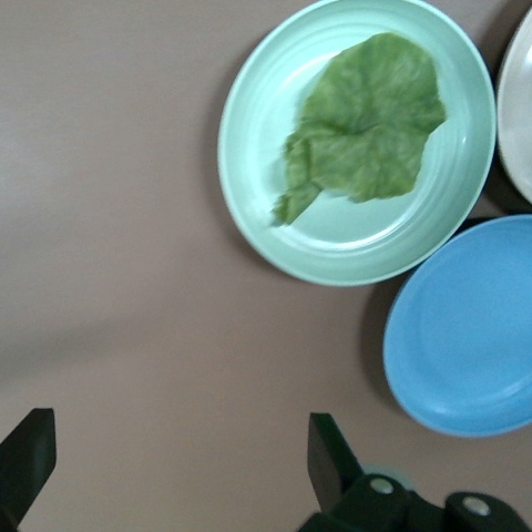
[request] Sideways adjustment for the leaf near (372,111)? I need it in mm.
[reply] 126 mm right.
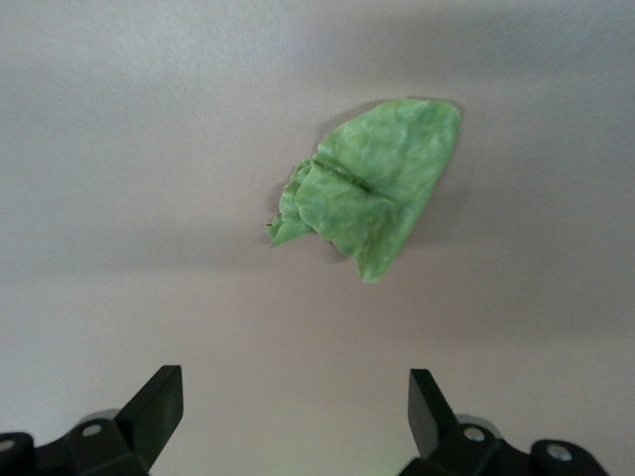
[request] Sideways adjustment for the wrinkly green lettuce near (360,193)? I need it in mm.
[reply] 35 mm right.
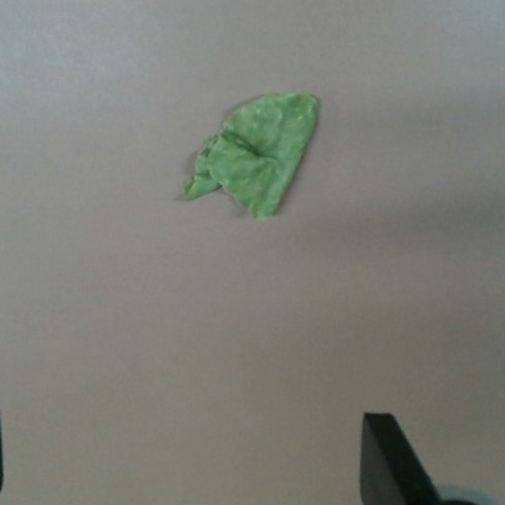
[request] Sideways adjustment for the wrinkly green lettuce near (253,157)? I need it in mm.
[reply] 38 mm right.
